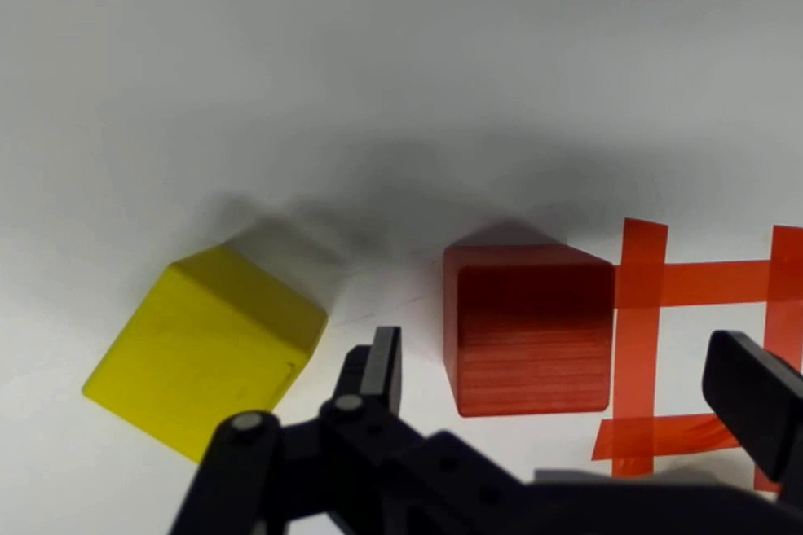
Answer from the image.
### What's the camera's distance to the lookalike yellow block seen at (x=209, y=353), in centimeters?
16.5

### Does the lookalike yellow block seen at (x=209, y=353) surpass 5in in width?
No.

